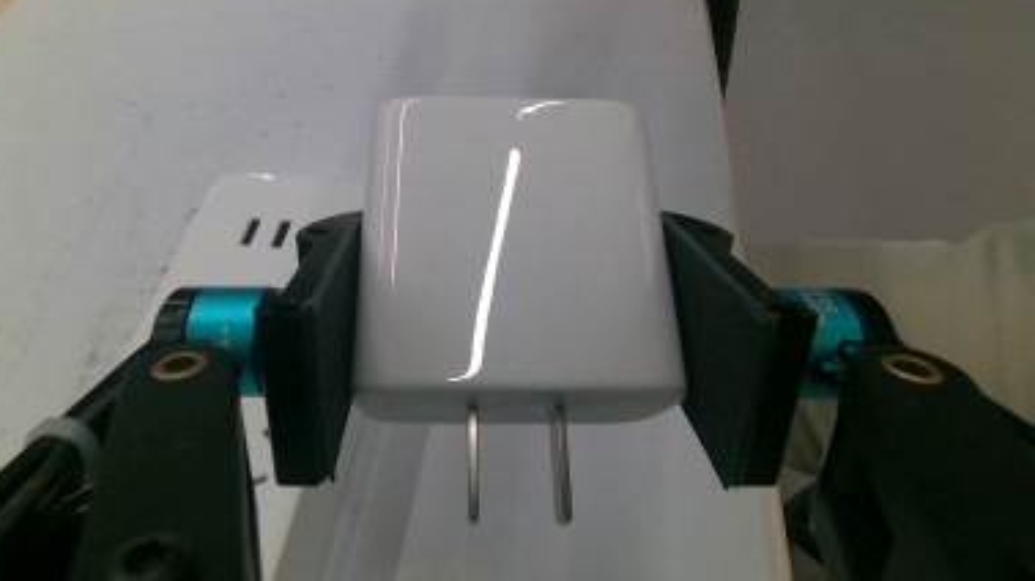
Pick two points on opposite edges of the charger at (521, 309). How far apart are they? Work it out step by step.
Actual span ≈ 4.1 cm
Edges: (359, 305), (671, 314)
Apparent span = √((671 − 359)² + (314 − 305)²) = 312 px
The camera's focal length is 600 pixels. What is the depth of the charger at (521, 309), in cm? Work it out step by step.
Depth = focal length × actual span ÷ apparent span = 600 × 4.1 ÷ 312 = 7.9 cm
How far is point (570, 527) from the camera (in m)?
0.18
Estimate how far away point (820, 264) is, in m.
0.32
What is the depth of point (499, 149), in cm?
8.8
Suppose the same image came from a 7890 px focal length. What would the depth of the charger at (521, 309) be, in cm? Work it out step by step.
Depth = focal length × actual span ÷ apparent span = 7890 × 4.1 ÷ 312 = 103.7 cm
